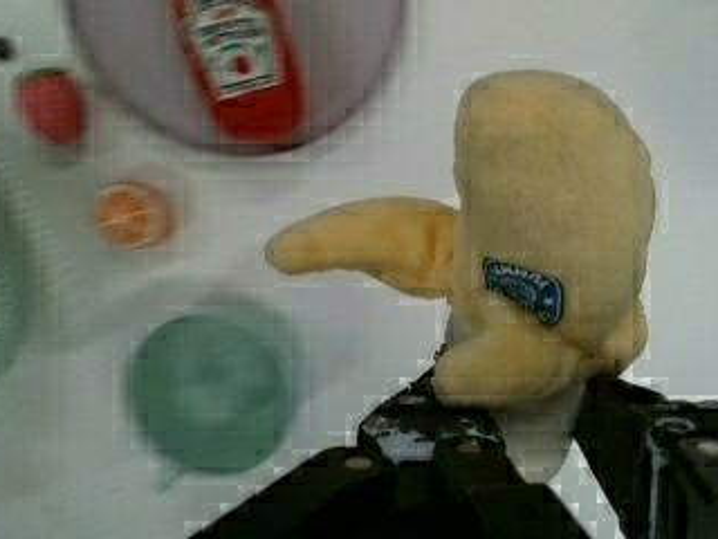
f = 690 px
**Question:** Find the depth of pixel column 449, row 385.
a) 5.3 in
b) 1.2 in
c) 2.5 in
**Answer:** a)

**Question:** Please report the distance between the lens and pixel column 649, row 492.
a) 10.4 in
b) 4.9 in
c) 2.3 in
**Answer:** b)

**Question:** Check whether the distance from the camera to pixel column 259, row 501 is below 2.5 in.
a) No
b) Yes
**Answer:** a)

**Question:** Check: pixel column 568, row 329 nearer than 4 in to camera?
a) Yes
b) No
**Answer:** b)

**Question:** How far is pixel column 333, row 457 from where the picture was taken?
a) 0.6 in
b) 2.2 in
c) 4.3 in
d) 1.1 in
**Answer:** c)

